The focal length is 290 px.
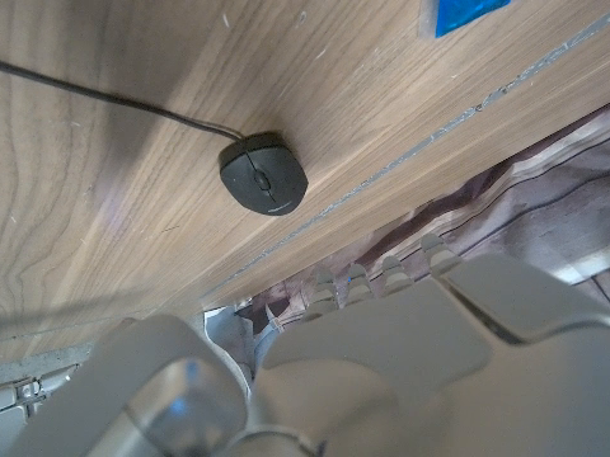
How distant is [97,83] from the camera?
140 millimetres

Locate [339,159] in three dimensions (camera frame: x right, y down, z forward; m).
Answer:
(0.035, -0.061, 0.275)

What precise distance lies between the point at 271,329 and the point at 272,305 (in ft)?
0.22

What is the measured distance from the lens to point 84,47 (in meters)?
0.12

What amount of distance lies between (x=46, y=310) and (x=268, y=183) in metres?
0.39

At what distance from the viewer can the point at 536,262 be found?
414 millimetres

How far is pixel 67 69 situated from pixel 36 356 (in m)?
0.76

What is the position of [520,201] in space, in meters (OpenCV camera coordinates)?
(0.364, -0.042, 0.447)

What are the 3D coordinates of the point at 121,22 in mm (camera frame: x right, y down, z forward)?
(-71, -74, 120)

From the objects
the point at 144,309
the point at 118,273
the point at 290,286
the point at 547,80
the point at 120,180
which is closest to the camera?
the point at 120,180

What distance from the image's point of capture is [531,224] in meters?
0.43

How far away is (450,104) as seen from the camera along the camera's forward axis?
0.803 ft

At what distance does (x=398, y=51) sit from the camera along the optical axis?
0.17 metres

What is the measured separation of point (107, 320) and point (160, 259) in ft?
1.03

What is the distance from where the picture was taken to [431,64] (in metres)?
0.19

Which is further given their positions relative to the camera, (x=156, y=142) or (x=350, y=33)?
(x=156, y=142)

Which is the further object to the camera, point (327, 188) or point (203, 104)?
point (327, 188)

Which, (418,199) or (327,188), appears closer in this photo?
(327,188)

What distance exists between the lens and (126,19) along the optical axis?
12.0 centimetres

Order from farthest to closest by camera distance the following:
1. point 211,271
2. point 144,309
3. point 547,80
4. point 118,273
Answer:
1. point 144,309
2. point 211,271
3. point 118,273
4. point 547,80

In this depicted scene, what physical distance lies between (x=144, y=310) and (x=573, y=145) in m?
0.82

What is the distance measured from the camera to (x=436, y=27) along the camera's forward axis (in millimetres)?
156

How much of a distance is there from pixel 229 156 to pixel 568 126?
0.52 metres
